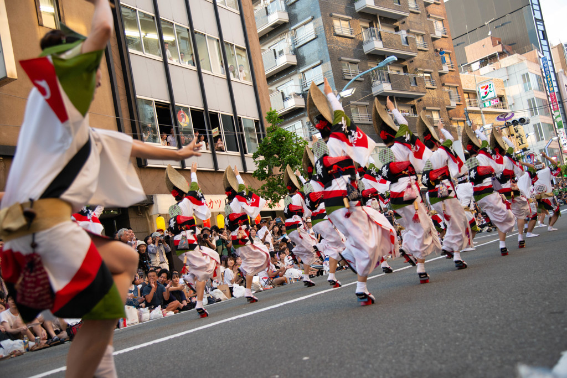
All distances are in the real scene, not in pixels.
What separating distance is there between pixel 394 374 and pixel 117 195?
179 centimetres

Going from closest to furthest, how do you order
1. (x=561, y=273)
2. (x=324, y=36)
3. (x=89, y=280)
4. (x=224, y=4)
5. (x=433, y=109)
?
(x=89, y=280) → (x=561, y=273) → (x=224, y=4) → (x=324, y=36) → (x=433, y=109)

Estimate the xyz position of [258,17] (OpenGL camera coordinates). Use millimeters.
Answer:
(-1879, 12759, -39812)

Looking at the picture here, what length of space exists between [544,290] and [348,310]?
1.91m

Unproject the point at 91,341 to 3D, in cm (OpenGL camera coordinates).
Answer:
(-93, -74, -259)

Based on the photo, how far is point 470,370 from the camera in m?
2.68

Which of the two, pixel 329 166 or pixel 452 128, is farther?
pixel 452 128

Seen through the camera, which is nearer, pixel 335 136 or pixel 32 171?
pixel 32 171

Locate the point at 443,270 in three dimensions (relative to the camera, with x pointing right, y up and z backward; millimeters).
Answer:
(2485, -1266, -8305)

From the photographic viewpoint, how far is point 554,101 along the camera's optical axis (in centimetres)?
7212

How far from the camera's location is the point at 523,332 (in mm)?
3256

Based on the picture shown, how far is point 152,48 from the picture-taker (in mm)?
21406

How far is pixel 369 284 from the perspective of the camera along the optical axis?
26.4 feet

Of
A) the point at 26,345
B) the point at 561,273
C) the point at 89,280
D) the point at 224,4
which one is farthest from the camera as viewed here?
the point at 224,4

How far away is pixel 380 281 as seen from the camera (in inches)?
327

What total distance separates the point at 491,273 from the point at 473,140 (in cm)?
457

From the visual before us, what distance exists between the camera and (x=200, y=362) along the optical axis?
421cm

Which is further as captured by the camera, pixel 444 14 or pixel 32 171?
pixel 444 14

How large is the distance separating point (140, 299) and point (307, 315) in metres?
6.56

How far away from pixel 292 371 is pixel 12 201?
1891mm

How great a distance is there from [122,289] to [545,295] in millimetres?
3372

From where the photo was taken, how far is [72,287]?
8.20 feet

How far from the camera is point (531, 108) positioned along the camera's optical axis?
67688 mm
